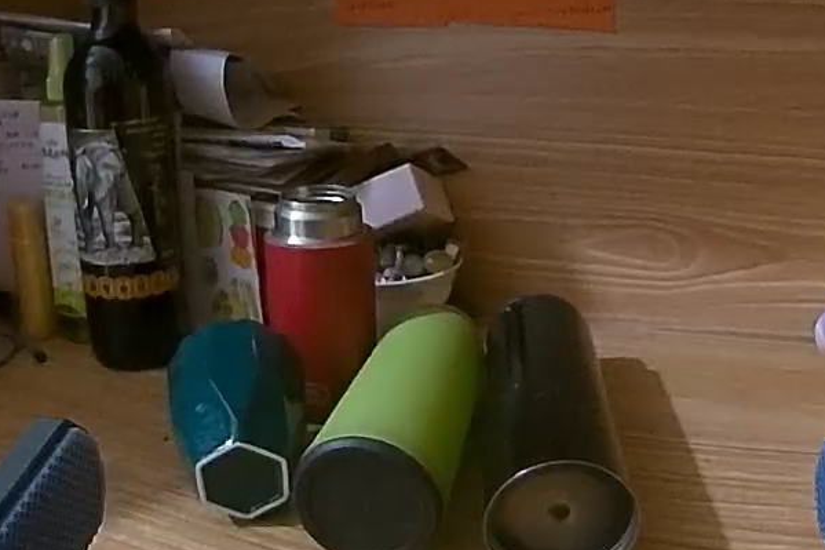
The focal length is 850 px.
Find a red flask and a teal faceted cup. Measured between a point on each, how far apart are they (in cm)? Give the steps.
Red flask: at (317, 277), depth ≈ 45.0 cm
Teal faceted cup: at (234, 415), depth ≈ 37.1 cm
Gap across the image ≈ 6.3 cm
Depth gap = 45.0 - 37.1 = 7.9 cm
Straight-line distance = √(gap across the image² + depth gap²) = √(6.3² + 7.9²) = 10.1 cm
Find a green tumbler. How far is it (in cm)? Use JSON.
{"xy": [397, 436], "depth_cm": 34.3}
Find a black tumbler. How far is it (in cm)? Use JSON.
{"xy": [555, 436], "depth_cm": 34.5}
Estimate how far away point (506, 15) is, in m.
0.60
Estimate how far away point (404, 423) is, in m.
0.36
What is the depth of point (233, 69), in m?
0.57
